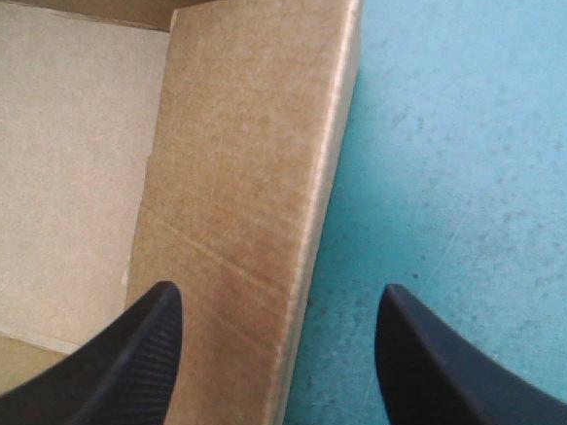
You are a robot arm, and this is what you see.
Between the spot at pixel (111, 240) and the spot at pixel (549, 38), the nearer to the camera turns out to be the spot at pixel (549, 38).
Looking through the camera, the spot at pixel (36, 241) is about 263 millimetres away.
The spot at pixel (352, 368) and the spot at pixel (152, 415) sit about 152 millimetres from each other.
